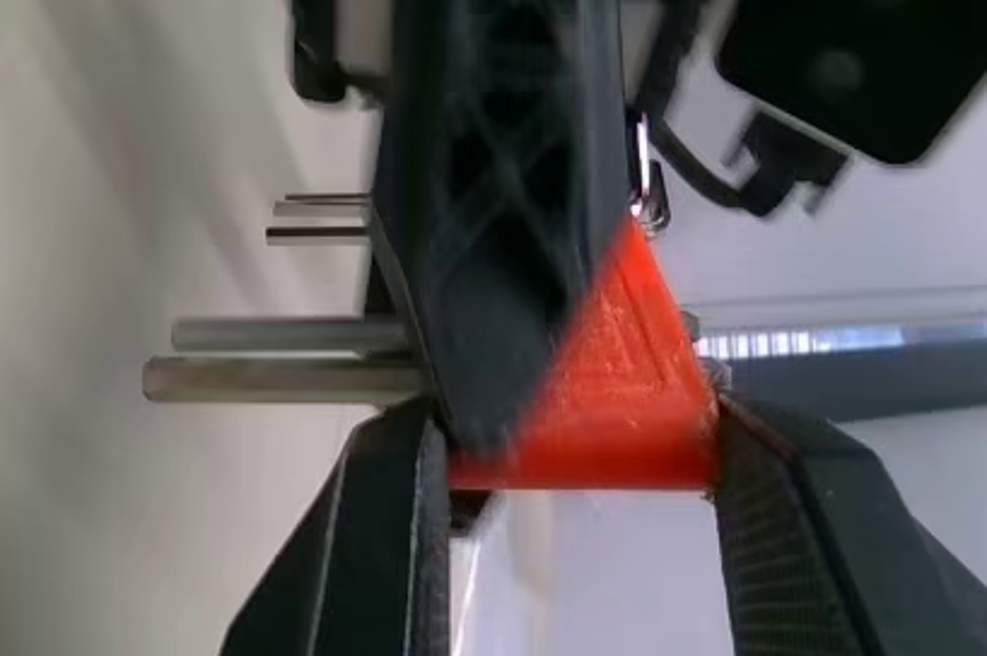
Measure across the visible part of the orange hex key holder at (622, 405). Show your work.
Actual span ≈ 1.9 cm
Edge pixels: (556, 360), (715, 469)
Apparent span = √((715 − 556)² + (469 − 360)²) = 193 px
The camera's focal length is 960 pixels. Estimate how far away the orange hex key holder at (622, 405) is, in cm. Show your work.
Distance = focal length × actual span ÷ apparent span = 960 × 1.9 ÷ 193 = 9.5 cm
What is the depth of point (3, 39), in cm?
19.1
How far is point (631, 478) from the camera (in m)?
0.094
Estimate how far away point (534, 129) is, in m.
0.097
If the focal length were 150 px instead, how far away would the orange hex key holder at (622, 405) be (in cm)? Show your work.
Distance = focal length × actual span ÷ apparent span = 150 × 1.9 ÷ 193 = 1.5 cm
